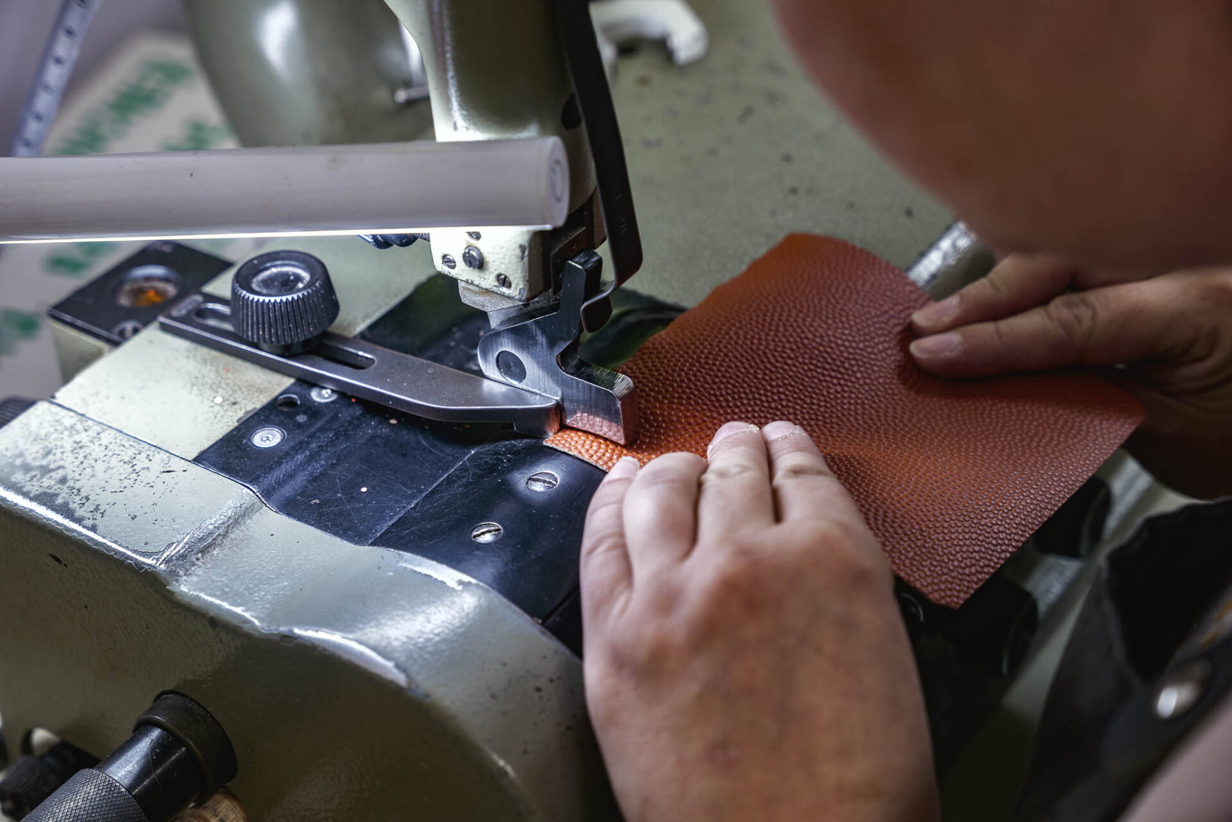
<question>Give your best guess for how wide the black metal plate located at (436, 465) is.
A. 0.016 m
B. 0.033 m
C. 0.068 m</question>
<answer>C</answer>
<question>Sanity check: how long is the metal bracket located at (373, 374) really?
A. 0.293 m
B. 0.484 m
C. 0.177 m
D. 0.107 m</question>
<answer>D</answer>
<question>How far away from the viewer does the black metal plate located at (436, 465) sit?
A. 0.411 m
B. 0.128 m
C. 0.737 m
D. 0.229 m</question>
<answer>A</answer>
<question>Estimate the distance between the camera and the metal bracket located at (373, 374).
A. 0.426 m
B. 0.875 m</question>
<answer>A</answer>
